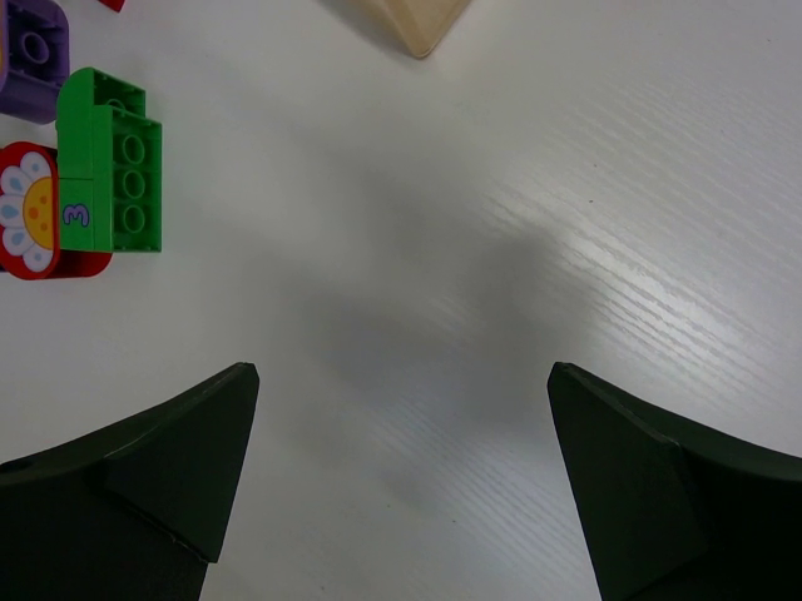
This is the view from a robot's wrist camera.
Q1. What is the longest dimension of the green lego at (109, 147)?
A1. 7.9 cm

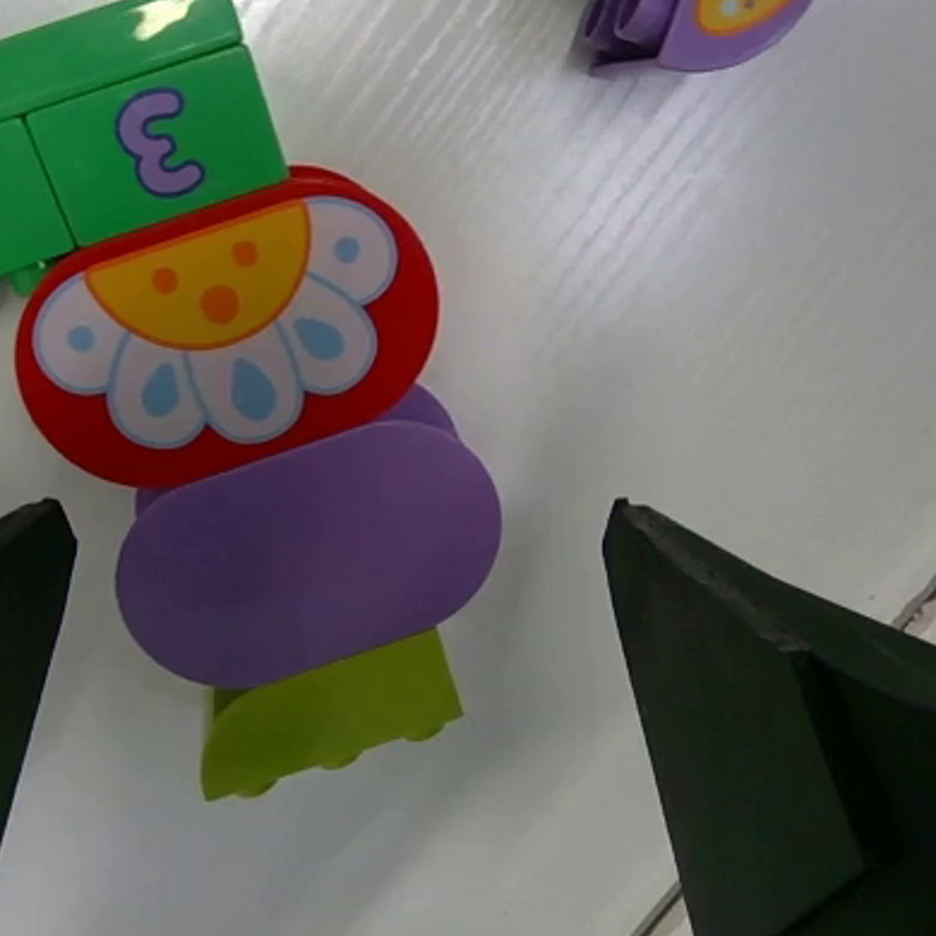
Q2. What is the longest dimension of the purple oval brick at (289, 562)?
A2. 6.2 cm

